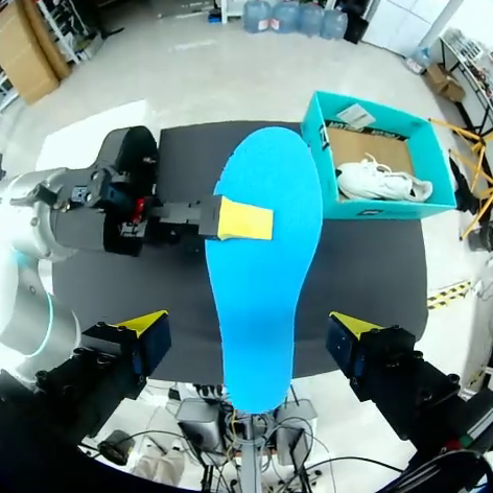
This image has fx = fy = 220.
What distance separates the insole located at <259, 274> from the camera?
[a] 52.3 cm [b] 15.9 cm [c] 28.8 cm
b
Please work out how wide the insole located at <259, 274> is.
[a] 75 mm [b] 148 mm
a
